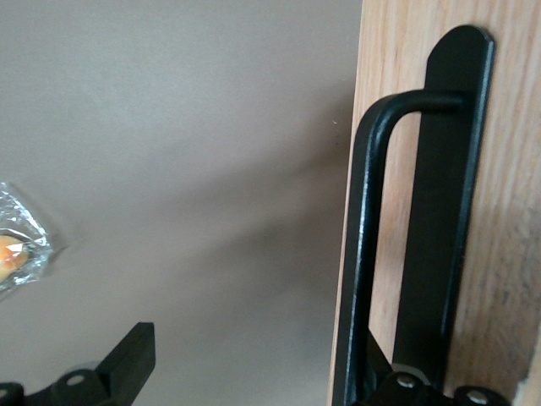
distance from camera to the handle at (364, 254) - 10.2 cm.
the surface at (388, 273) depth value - 14.7 cm.
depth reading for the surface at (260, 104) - 33.9 cm.
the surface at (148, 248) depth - 35.4 cm.
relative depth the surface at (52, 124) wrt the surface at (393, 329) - 16.3 cm.
